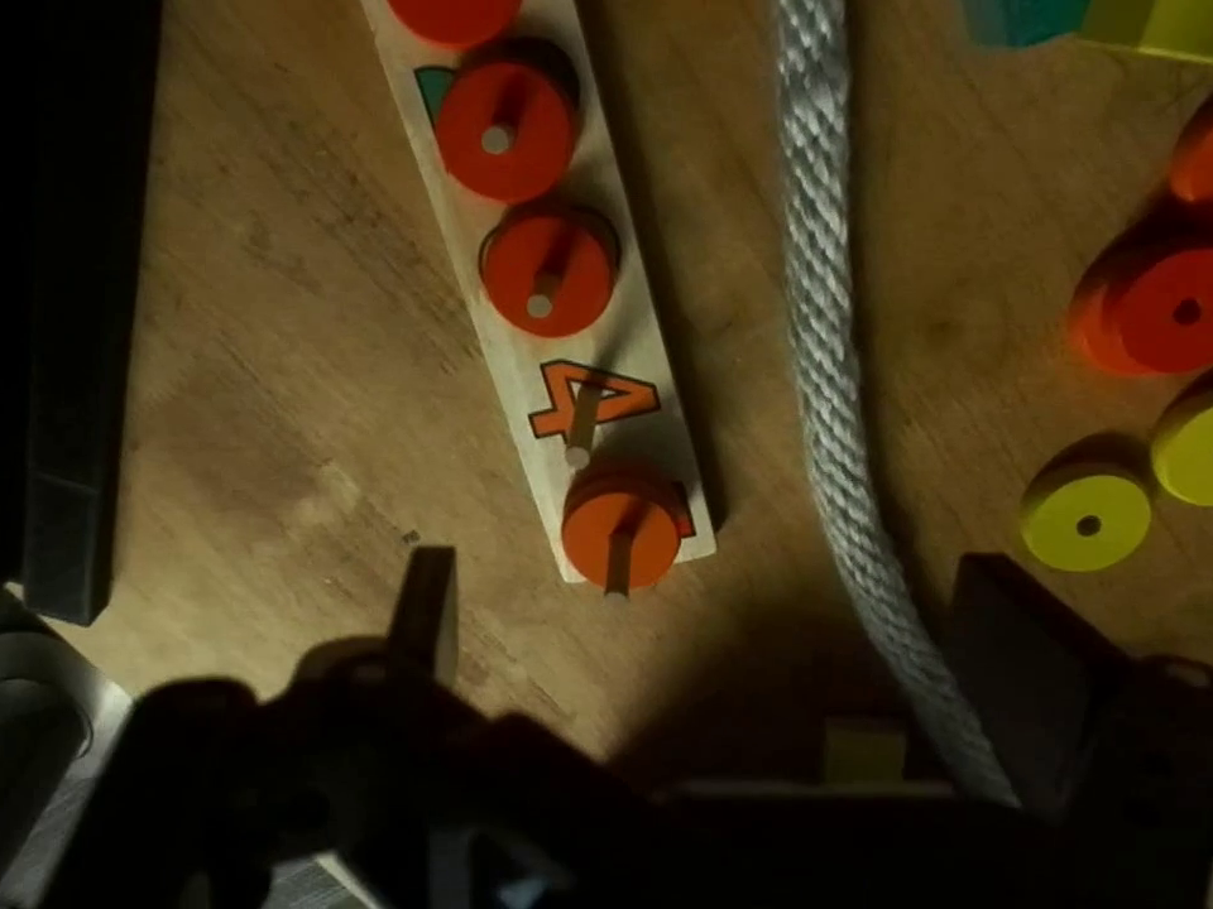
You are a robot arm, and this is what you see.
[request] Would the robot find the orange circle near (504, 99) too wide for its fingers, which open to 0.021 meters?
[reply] yes
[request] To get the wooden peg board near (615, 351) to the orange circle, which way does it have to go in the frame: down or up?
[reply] up
